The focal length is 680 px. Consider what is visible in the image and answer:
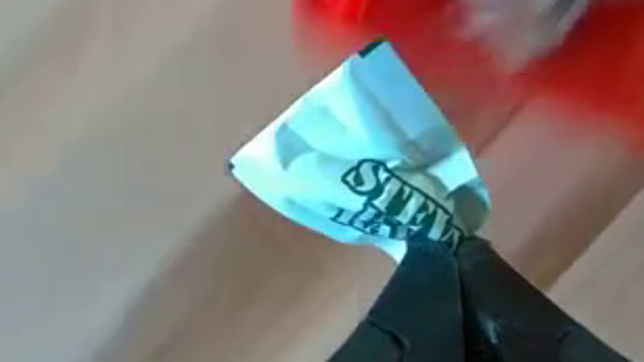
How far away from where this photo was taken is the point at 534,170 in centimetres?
20.0

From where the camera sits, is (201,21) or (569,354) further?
(201,21)

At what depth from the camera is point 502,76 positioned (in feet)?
0.652

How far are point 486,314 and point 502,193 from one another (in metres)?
0.128

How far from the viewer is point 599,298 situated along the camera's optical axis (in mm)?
202

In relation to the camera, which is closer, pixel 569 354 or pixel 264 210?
pixel 569 354

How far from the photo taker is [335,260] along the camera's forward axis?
7.91 inches

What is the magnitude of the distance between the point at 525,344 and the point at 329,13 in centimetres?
10.1

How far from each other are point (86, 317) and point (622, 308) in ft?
0.520

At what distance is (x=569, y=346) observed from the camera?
0.069m

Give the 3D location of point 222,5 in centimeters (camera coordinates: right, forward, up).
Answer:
(-2.8, 19.8, 5.1)

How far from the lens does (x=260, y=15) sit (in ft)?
0.651

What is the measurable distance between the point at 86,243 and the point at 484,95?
0.402 ft

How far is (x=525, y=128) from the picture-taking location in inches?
7.88

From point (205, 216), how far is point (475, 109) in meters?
0.085

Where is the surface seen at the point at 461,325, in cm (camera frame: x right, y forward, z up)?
(1.6, 7.8, -1.7)

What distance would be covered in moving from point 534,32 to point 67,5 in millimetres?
134

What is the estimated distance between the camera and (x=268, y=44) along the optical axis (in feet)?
0.652

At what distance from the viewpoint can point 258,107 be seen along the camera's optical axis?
19.9 centimetres

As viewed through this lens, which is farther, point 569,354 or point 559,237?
point 559,237

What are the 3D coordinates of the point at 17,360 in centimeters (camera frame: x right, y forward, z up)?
(-8.5, 20.1, -5.0)
